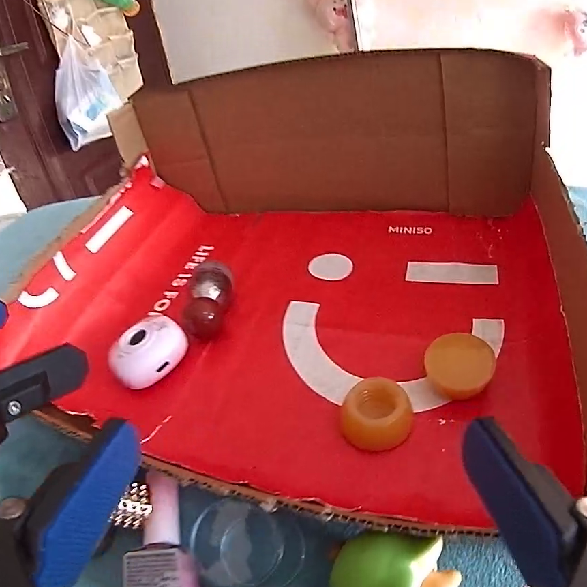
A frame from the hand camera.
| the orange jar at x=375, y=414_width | 1.4 inches. |
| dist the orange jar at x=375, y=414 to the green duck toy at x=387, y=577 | 3.2 inches. |
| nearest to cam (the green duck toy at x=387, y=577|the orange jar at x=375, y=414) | The green duck toy. |
